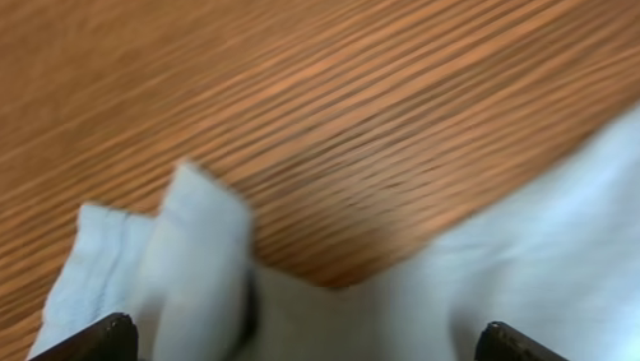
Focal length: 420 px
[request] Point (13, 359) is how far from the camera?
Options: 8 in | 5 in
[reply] 5 in
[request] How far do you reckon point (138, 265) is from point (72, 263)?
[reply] 1 in
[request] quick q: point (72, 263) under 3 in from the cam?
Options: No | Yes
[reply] No
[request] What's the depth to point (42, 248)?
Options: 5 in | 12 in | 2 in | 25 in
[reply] 5 in
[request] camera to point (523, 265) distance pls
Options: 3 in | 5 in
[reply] 5 in
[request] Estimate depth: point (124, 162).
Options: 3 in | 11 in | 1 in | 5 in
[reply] 5 in
